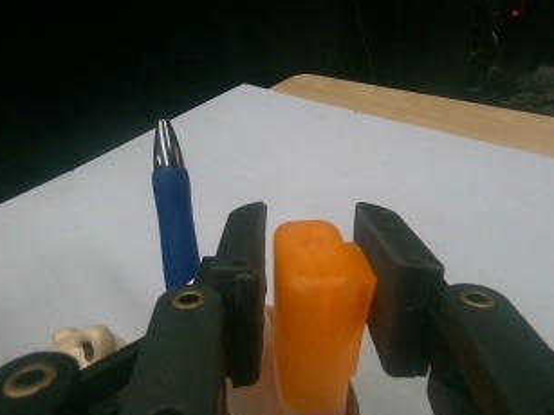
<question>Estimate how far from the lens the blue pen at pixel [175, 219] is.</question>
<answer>0.108 m</answer>
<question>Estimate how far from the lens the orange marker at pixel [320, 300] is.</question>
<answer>0.065 m</answer>
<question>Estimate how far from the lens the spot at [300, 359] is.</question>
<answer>0.071 m</answer>
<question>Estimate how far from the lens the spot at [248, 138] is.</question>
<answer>0.410 m</answer>
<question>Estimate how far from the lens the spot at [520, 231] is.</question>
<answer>0.237 m</answer>
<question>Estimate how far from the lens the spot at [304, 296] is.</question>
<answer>0.065 m</answer>
